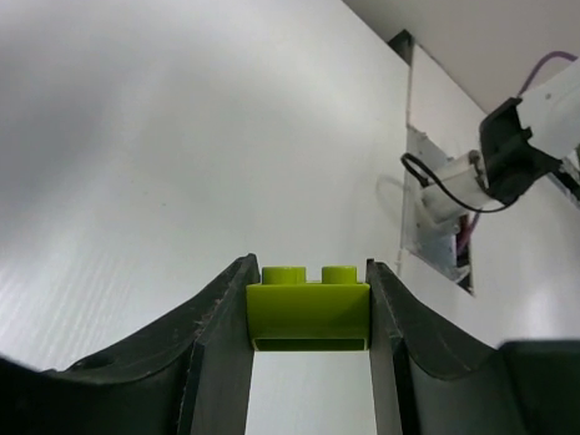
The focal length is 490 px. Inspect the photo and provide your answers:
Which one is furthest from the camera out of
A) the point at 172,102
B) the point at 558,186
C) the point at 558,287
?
the point at 558,186

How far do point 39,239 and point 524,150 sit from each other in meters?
0.421

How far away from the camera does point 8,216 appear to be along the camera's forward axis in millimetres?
298

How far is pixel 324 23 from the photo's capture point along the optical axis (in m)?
0.619

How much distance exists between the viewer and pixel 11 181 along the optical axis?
0.307 metres

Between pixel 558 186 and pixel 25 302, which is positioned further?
pixel 558 186

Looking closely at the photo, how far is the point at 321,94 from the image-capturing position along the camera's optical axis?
21.71 inches

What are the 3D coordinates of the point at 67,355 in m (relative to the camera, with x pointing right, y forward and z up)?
(-0.125, 0.288, -0.078)

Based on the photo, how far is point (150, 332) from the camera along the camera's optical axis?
0.307 feet

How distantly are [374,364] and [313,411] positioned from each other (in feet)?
0.915

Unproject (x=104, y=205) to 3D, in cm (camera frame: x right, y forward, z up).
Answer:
(-12.3, 33.8, 0.8)

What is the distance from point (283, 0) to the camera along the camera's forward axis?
0.580 meters

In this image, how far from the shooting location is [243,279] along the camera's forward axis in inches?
5.09

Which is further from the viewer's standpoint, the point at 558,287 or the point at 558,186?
the point at 558,186

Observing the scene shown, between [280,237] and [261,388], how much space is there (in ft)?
0.417

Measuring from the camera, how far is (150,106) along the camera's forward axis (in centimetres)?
39.4

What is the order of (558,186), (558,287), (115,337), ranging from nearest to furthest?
(115,337) < (558,287) < (558,186)

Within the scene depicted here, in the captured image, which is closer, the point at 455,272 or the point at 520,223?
the point at 455,272

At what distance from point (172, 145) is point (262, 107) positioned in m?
0.118

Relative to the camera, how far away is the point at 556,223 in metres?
0.872

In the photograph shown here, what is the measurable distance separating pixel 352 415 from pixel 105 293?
21.6 cm

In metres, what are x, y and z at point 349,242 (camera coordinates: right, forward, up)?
(0.059, 0.479, -0.024)

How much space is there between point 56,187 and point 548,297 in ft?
2.260
